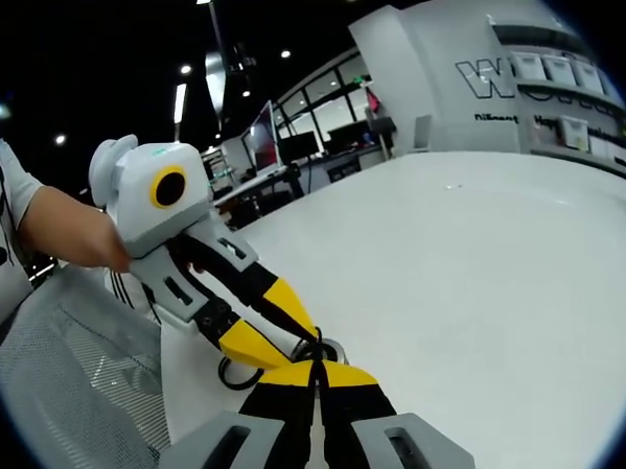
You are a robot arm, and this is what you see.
How far back from the lens is the spot at pixel x=415, y=290? Round it. Answer in a sentence.

The range from the camera to the spot at pixel x=415, y=290 is 18 centimetres.

What distance is the spot at pixel x=454, y=272 from the camera at? Round it. Answer in a sentence.

From the viewpoint of this photo, the spot at pixel x=454, y=272 is 18 centimetres away.

Is the spot at pixel x=385, y=242 or the spot at pixel x=507, y=247 the nearer one? Answer in a sentence.

Looking at the spot at pixel x=385, y=242 and the spot at pixel x=507, y=247, what sits nearer the lens is the spot at pixel x=507, y=247.

Length of the straight line joining the spot at pixel x=507, y=247 and the spot at pixel x=454, y=272? Round it. Answer in a sentence.

The real-world distance between the spot at pixel x=507, y=247 and the spot at pixel x=454, y=272 is approximately 9 centimetres.

Looking at this photo, what's the depth of the spot at pixel x=295, y=100? Round it. Answer in a sentence.

Along the camera's viewing axis, the spot at pixel x=295, y=100 is 395 centimetres out.

Checking: how far is the spot at pixel x=349, y=318 from my camera right now? Round it. Answer in a sentence.

The camera is separated from the spot at pixel x=349, y=318 by 18 centimetres.

Give me the depth of the spot at pixel x=398, y=123. Round it. Answer in a sentence.

The distance between the lens and the spot at pixel x=398, y=123 is 208 centimetres.

